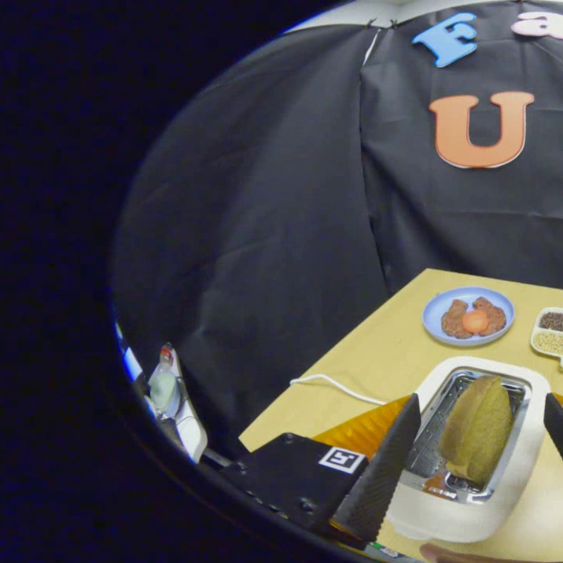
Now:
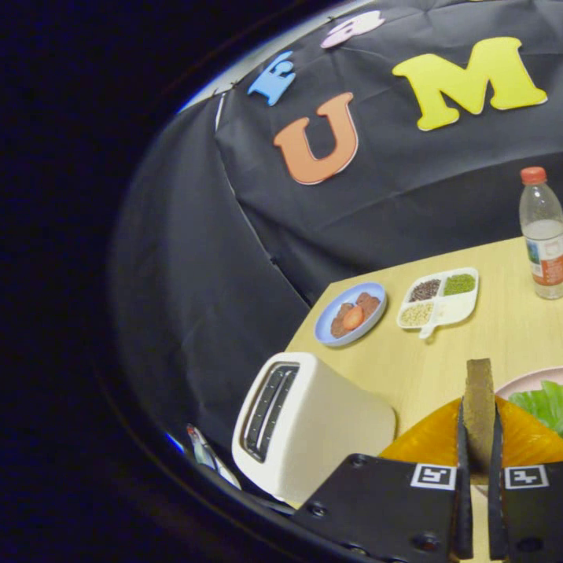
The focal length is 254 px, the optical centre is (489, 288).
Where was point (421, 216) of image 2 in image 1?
[552, 245]
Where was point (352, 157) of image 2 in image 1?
[510, 160]
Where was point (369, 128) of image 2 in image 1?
[538, 140]
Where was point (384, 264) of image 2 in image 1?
[493, 273]
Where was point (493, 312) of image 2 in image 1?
out of view
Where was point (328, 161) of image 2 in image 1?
[483, 152]
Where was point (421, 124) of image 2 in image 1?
out of view
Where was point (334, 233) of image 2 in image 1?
[456, 225]
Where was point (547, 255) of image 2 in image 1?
out of view
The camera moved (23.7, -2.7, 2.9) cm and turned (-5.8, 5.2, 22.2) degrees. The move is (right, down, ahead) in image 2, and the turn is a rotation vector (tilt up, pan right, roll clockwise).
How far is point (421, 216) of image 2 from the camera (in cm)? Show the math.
Same point in image 1: (552, 245)
Lens distortion: too large to triangulate
Estimated depth ≈ 68.6 cm
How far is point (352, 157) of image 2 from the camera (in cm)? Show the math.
Same point in image 1: (510, 160)
Lens distortion: too large to triangulate
Estimated depth ≈ 54.5 cm
